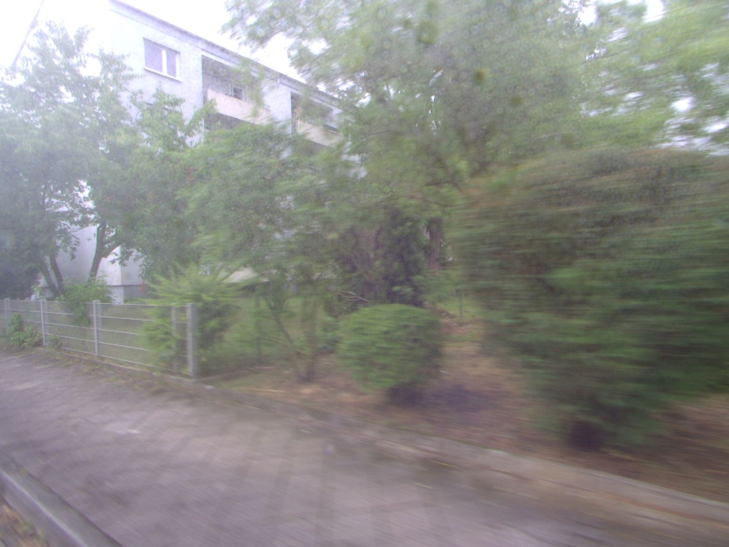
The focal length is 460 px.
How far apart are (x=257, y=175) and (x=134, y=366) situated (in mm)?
3944

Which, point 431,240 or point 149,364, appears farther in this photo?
point 431,240

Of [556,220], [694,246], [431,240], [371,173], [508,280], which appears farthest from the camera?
[431,240]

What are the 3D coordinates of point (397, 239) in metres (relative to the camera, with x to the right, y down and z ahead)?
(0.62, -0.60, 8.48)

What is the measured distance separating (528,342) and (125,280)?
841 inches

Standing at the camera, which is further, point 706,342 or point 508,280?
point 508,280

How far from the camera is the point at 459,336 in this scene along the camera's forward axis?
29.9 feet

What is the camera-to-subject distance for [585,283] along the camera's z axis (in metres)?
2.43

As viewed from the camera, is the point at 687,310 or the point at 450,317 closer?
the point at 687,310

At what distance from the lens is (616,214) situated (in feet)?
7.61

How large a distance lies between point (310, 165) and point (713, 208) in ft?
10.5

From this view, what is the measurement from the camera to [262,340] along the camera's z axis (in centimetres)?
526

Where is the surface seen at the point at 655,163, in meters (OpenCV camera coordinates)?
(1.51, -0.55, 2.30)

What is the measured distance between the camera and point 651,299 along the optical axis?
228 cm

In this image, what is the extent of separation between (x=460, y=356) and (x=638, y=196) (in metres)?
4.67

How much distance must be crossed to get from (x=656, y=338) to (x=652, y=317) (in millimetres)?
110

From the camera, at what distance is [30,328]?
9.66m

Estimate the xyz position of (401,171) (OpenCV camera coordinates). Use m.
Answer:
(0.43, -1.12, 5.30)

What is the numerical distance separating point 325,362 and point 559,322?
159 inches

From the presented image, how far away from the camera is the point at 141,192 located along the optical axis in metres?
10.9

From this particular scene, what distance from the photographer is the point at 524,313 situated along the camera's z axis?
9.24ft

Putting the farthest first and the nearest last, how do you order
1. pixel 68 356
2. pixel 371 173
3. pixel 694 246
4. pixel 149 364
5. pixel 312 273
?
pixel 68 356 → pixel 149 364 → pixel 371 173 → pixel 312 273 → pixel 694 246

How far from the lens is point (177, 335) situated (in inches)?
226
